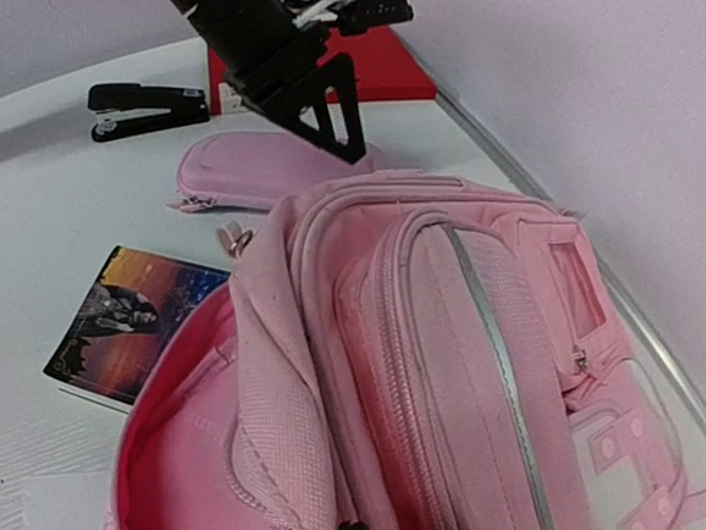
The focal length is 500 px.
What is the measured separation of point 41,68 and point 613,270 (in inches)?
34.12

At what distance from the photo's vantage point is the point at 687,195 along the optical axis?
423 millimetres

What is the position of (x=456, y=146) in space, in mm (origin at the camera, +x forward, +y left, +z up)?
(616, -132, 153)

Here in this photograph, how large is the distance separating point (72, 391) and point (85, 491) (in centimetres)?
9.6

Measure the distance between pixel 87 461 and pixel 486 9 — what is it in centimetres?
68.2

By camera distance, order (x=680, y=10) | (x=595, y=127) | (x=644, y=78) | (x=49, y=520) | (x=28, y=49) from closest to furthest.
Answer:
(x=49, y=520) → (x=680, y=10) → (x=644, y=78) → (x=595, y=127) → (x=28, y=49)

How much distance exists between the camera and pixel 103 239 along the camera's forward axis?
0.469 meters

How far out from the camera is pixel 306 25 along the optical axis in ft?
1.021

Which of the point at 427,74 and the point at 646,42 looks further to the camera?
the point at 427,74

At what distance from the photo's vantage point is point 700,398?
44.8 cm

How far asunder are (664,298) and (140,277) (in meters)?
0.546

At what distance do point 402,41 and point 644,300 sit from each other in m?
0.556

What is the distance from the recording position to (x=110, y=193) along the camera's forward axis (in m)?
0.508

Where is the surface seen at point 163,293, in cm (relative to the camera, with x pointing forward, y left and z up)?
(41.4, 16.6, -2.4)

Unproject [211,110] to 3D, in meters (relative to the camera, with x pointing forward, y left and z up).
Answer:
(0.600, 0.180, 0.200)

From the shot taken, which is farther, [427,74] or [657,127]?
[427,74]

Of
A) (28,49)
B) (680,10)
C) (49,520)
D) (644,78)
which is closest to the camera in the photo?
(49,520)

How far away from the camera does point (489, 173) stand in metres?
0.593

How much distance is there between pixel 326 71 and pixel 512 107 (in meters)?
0.389

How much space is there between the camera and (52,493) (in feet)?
0.941

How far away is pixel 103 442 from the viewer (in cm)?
35.1

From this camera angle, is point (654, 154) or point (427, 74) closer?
point (654, 154)

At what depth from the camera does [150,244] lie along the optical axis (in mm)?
472
